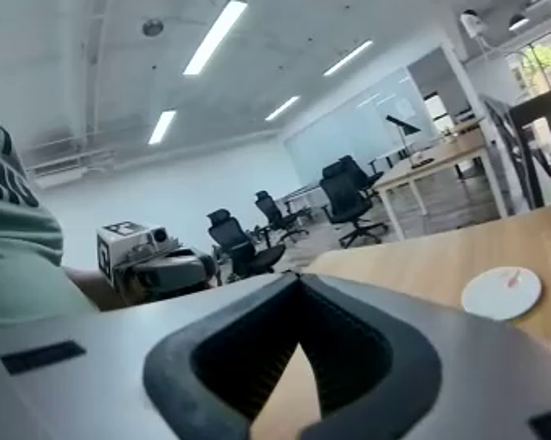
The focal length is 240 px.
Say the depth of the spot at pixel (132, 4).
roughly 1.85 metres
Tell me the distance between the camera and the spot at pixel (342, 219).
roughly 2.89 metres
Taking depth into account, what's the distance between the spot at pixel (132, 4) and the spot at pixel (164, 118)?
roughly 1.80 metres
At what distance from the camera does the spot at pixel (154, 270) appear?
roughly 0.27 metres
